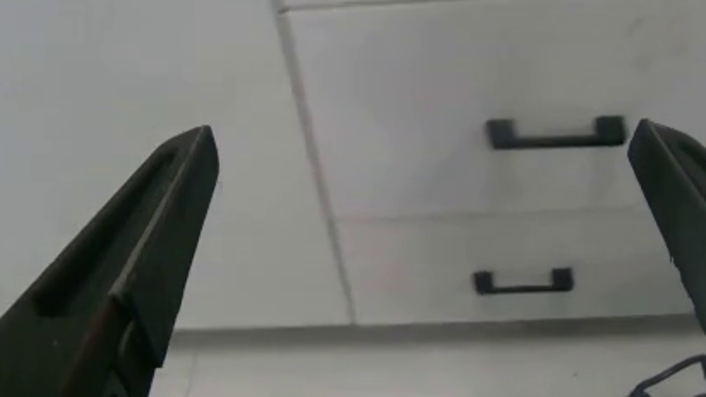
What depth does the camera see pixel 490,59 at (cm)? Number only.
36.2

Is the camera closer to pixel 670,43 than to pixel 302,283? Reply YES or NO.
YES

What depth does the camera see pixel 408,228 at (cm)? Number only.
50.7

